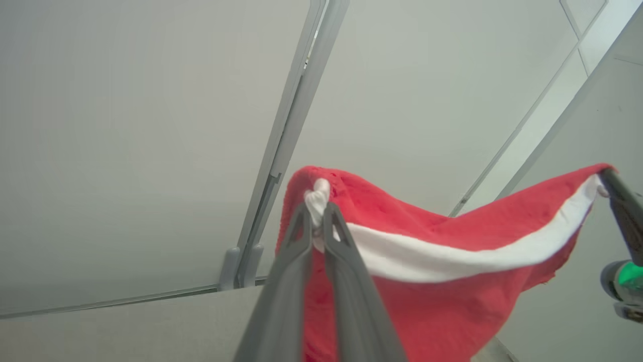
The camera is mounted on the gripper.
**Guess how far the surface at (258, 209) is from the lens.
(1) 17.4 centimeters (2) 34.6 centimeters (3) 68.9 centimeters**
(3) 68.9 centimeters

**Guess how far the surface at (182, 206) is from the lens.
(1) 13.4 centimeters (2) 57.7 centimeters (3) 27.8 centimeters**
(2) 57.7 centimeters

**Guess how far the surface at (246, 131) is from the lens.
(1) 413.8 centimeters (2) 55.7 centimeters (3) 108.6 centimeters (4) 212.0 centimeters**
(2) 55.7 centimeters

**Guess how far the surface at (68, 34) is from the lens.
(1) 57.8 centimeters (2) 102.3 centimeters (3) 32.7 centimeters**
(3) 32.7 centimeters

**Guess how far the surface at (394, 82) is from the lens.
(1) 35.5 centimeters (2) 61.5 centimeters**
(2) 61.5 centimeters

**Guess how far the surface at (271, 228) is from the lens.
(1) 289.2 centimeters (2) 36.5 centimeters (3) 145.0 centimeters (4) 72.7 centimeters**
(4) 72.7 centimeters

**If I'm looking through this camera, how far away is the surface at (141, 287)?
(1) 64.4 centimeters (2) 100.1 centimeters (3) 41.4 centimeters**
(1) 64.4 centimeters

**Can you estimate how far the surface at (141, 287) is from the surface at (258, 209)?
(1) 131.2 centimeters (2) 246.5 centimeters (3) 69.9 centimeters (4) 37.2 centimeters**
(4) 37.2 centimeters

